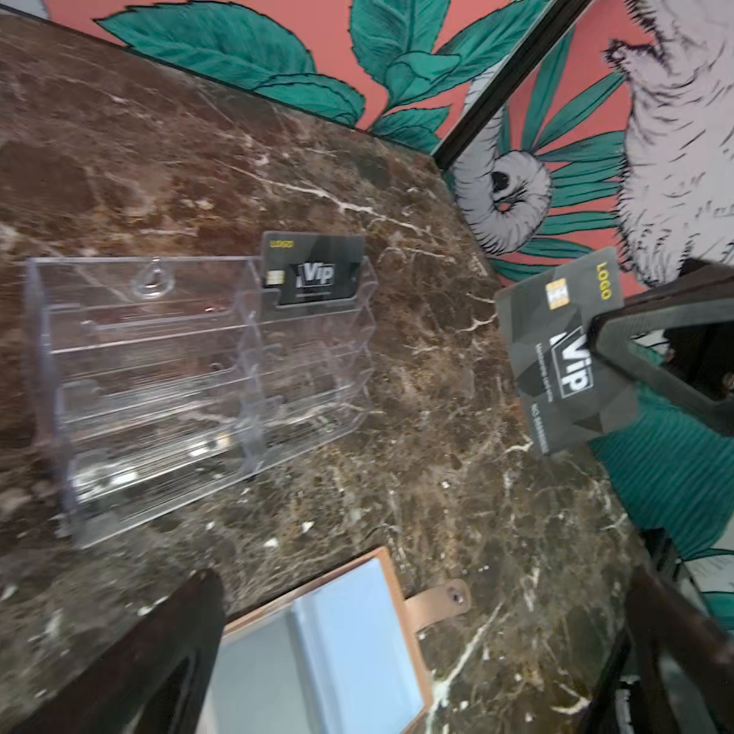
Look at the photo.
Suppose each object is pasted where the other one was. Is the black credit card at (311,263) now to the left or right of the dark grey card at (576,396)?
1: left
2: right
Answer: 2
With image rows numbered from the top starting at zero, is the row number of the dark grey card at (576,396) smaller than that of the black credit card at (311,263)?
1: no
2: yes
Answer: 1
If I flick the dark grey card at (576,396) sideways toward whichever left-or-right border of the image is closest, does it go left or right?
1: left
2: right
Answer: 2
